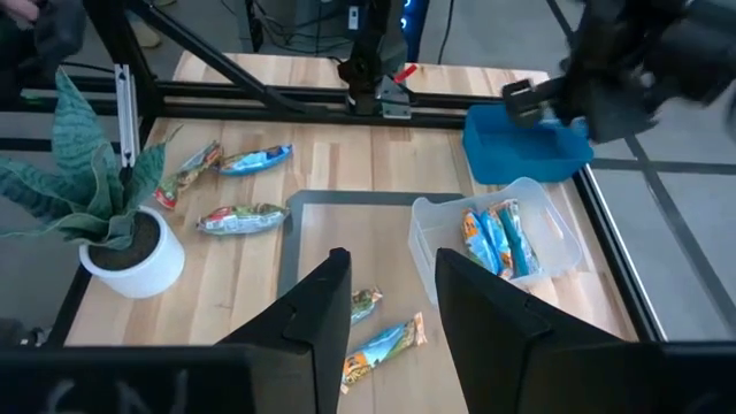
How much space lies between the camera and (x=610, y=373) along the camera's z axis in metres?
0.04

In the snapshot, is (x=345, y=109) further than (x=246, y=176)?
Yes

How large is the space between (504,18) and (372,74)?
91.24 inches

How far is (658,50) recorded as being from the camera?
306mm

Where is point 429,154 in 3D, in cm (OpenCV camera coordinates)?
(11.0, -8.6, 65.1)

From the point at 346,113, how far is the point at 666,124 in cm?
215.7

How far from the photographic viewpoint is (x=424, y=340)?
18.64 inches

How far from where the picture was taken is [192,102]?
0.66 metres

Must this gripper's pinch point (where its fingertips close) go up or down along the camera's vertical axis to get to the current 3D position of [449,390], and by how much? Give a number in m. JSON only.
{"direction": "down", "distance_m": 0.204}

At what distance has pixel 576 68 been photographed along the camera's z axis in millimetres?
378

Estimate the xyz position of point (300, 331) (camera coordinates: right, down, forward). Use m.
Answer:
(-0.011, 0.021, 0.061)

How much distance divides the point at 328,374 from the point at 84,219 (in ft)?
1.19

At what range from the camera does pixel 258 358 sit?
3.6 cm

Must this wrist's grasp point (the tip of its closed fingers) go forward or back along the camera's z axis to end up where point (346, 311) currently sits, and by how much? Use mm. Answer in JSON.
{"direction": "back", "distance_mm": 18}

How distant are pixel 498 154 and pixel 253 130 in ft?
1.41

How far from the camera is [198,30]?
1978 mm

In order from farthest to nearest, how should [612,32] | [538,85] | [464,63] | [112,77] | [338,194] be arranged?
[464,63], [112,77], [338,194], [538,85], [612,32]

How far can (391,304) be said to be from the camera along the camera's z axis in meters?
0.50

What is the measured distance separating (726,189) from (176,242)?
2.36 metres

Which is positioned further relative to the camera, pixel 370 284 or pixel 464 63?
pixel 464 63

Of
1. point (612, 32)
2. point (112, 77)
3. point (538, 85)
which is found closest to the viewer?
point (612, 32)

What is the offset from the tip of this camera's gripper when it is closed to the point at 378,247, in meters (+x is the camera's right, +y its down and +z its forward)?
(0.008, 0.045, 0.433)

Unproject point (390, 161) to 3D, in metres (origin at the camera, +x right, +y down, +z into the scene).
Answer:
(0.041, -0.072, 0.634)

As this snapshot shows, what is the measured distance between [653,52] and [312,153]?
0.46 metres

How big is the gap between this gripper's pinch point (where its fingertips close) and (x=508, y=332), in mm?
47

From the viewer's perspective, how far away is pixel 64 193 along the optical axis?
1.180 feet

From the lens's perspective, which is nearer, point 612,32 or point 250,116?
point 612,32
